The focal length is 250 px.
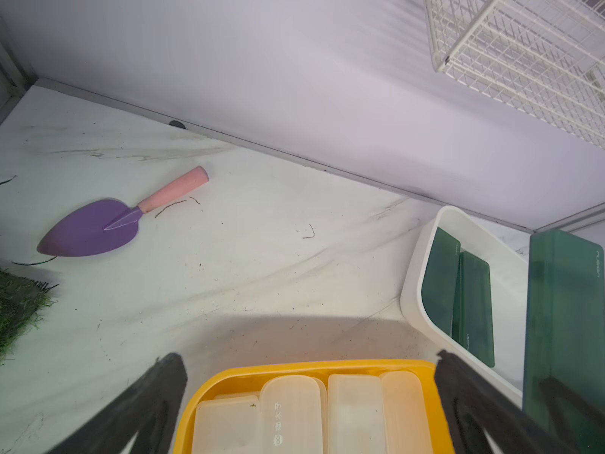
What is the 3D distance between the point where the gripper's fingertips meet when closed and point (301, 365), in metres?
0.236

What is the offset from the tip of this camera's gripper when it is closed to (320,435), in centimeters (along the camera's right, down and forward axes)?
(1.6, 17.7, 20.3)

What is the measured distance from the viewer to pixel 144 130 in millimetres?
436

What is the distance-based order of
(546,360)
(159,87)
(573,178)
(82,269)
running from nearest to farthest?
(546,360) → (82,269) → (159,87) → (573,178)

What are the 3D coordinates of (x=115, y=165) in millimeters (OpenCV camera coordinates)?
(-282, -88, 402)

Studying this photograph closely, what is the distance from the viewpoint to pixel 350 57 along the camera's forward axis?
361 mm

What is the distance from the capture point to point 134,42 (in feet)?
1.240

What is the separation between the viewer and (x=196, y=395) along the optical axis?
0.873 feet

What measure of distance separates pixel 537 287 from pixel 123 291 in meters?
0.483

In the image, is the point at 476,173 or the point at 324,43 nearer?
the point at 324,43

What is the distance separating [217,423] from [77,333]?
196 mm

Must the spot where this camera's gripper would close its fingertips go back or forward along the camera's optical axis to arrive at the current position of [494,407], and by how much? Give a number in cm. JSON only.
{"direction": "back", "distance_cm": 2.9}

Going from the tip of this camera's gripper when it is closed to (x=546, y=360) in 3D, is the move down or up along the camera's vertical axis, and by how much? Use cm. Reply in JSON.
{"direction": "down", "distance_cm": 6.9}

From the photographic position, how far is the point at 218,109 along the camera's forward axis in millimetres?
461

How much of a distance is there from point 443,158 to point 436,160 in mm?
13

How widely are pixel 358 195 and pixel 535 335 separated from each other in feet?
1.133

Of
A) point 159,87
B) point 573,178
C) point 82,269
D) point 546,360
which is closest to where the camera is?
point 546,360

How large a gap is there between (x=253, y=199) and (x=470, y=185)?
48.7cm

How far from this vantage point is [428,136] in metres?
0.461

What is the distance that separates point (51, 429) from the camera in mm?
280

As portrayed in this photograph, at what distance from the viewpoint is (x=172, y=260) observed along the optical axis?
0.374m

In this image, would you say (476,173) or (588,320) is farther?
(476,173)

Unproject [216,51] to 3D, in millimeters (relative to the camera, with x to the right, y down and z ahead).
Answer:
(-123, -239, 374)

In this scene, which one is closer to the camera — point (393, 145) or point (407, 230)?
point (393, 145)

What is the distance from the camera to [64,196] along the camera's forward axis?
1.197ft

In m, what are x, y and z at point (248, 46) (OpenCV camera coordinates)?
(-0.076, -0.240, 0.363)

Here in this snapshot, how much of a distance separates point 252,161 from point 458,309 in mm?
461
